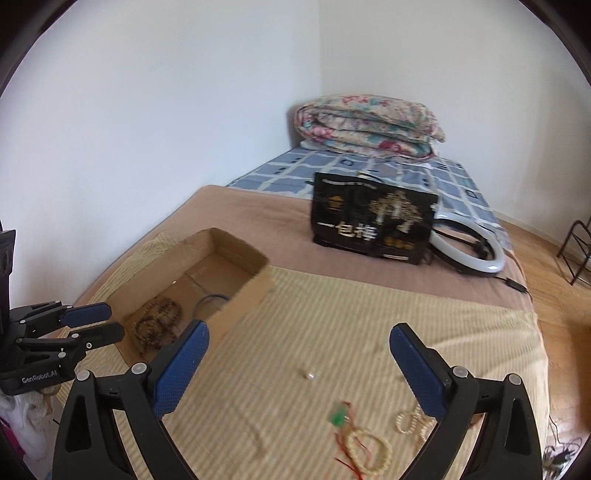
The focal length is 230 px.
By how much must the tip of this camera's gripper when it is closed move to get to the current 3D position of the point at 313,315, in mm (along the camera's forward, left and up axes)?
(203, -24, -51)

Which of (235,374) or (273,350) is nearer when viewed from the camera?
(235,374)

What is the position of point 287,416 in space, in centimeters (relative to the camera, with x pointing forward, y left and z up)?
(22.0, 1.1, -18.8)

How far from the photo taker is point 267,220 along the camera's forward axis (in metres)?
0.55

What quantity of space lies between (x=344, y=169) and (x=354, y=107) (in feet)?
1.15

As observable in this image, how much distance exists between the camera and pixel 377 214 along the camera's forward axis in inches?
15.36

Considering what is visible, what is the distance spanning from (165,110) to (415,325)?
0.76 meters

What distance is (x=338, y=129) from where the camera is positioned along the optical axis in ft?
3.22

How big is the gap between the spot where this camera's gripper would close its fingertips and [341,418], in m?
0.18

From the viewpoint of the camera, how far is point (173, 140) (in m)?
0.52

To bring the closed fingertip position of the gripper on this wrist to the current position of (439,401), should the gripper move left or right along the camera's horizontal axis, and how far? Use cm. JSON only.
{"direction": "right", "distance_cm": 4.7}

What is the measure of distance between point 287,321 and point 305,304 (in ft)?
0.13

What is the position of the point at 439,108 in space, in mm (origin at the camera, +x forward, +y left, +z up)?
(1009, -914, 955)

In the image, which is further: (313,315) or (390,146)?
(390,146)

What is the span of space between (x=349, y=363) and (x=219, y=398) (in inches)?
6.92

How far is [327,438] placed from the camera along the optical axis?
19.6cm

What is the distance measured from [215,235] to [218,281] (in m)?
0.09

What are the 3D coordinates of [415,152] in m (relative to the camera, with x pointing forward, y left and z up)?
(0.904, -0.570, 0.503)

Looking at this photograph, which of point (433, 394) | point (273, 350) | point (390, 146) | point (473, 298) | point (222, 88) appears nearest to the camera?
point (433, 394)

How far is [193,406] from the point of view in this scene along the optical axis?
223 mm

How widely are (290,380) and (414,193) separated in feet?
1.14

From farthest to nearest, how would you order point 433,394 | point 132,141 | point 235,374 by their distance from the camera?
point 132,141, point 235,374, point 433,394

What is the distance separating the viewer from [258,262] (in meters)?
0.36

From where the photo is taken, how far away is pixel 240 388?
247 mm

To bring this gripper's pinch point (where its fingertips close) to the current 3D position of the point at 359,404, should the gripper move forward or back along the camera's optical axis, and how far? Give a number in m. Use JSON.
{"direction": "forward", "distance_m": 0.097}

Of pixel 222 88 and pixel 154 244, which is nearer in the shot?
pixel 154 244

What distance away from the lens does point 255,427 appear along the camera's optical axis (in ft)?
0.68
